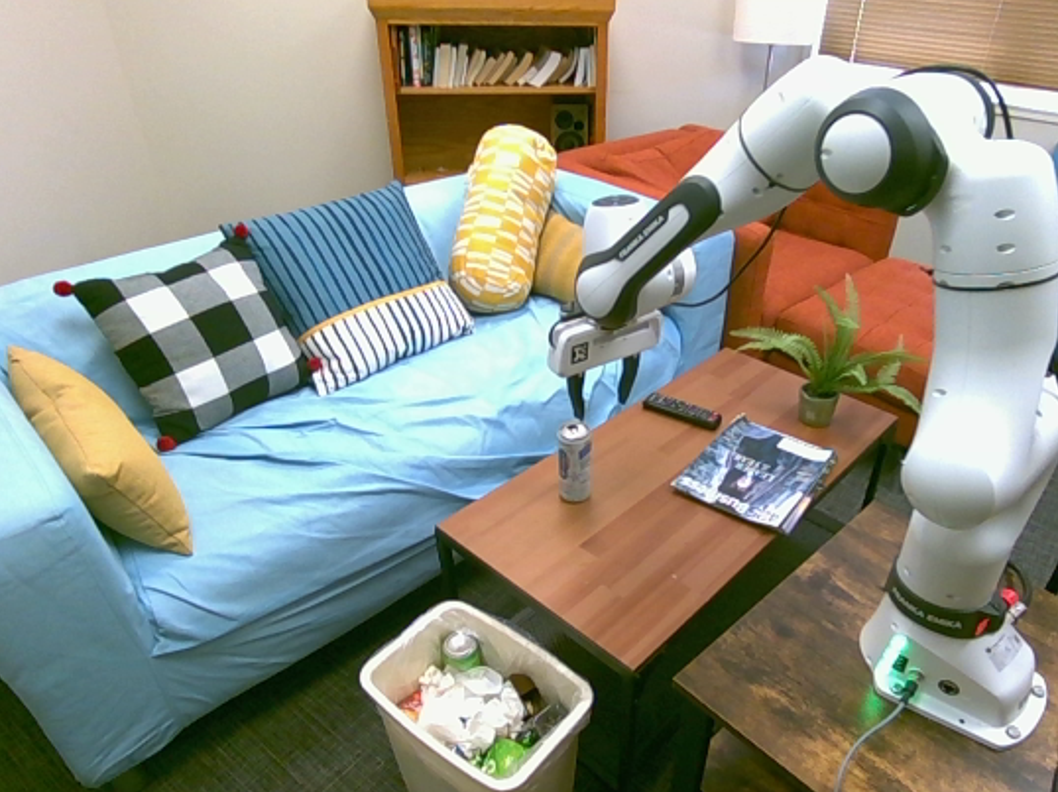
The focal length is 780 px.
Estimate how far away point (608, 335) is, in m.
1.176
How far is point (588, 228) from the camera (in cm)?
107.5
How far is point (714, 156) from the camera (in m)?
0.857
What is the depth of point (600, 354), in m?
1.184
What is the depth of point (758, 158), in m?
0.818
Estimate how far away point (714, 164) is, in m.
0.854
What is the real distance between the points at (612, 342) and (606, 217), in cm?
20.6
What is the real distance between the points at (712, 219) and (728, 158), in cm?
6.5
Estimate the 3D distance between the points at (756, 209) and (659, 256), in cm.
12.1
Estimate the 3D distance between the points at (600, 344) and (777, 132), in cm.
45.4
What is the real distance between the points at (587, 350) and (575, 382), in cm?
6.2
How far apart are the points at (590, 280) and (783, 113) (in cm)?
30.7
